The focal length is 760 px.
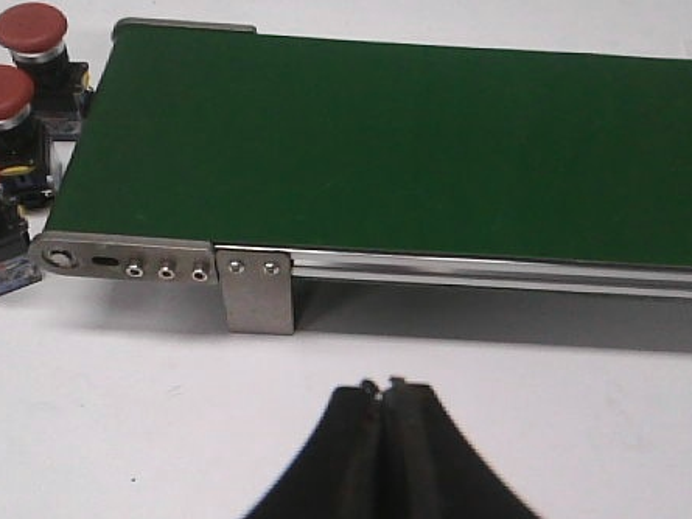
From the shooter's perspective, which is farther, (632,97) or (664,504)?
(632,97)

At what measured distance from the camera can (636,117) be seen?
398 mm

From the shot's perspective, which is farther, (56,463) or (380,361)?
(380,361)

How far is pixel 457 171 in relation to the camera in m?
0.37

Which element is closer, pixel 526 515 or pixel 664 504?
pixel 526 515

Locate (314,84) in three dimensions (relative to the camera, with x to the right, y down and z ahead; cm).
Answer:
(-1.6, -9.3, 40.8)

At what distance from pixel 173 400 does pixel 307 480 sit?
0.30m

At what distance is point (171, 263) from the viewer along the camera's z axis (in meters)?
0.34

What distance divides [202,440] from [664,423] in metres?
0.22

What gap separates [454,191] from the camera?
36.4 cm

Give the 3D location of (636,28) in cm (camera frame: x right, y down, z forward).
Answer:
(21.5, -17.1, 55.8)

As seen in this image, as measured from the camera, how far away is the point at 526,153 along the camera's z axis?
0.38 meters

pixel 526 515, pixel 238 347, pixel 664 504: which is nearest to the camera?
pixel 526 515

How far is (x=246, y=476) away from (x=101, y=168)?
0.16 metres

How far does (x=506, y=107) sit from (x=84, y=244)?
220 millimetres

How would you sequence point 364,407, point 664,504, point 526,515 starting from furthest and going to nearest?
point 664,504 → point 364,407 → point 526,515

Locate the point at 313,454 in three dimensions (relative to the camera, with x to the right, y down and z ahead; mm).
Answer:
(-4, 25, 97)

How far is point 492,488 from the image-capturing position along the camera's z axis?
0.284 ft

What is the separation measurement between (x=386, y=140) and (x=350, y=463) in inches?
11.94

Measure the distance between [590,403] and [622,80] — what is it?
0.18 m

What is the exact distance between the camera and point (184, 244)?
0.34 m

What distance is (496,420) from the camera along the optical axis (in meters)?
0.37

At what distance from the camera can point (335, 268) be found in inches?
13.71
